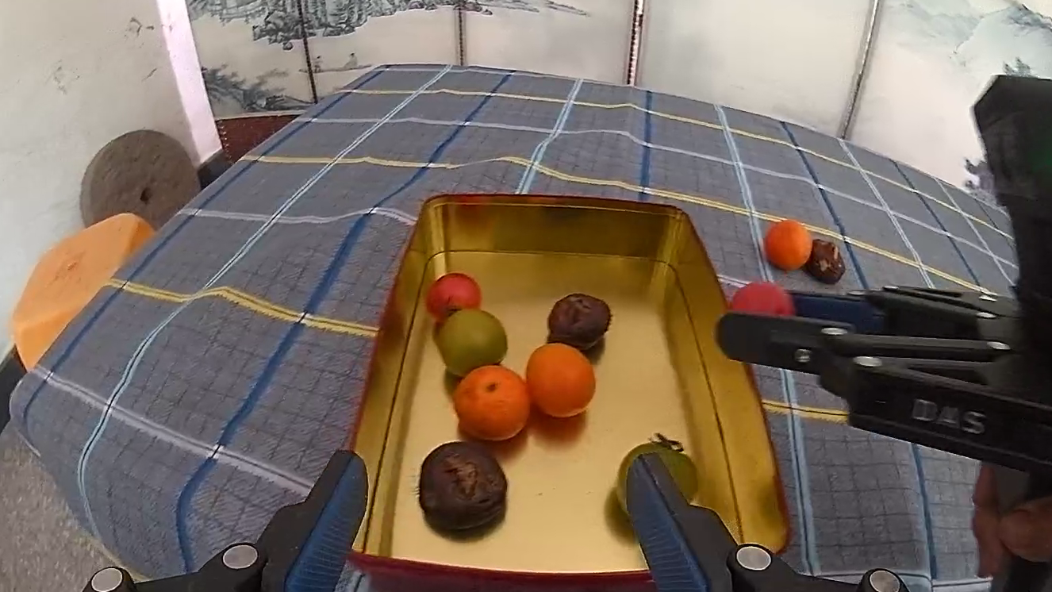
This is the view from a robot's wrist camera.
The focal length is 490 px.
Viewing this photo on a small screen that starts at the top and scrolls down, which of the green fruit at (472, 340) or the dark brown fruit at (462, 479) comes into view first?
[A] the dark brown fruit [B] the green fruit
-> [B] the green fruit
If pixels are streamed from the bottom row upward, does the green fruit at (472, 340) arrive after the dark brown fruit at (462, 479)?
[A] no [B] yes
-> [B] yes
